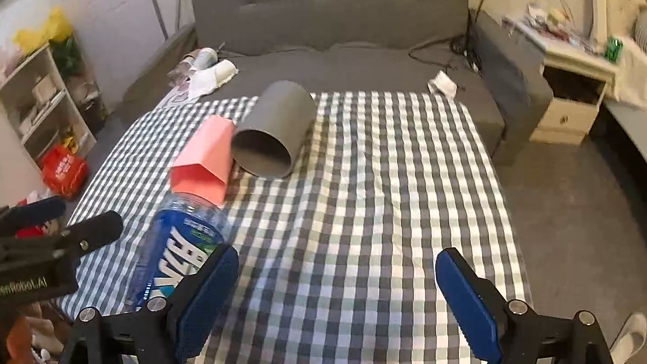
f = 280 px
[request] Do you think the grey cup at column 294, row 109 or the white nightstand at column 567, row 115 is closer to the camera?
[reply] grey cup
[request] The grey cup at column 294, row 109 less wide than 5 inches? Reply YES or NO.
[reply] YES
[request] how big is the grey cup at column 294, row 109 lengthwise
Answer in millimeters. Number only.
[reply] 115
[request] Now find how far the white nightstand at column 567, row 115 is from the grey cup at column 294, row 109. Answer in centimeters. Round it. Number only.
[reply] 121
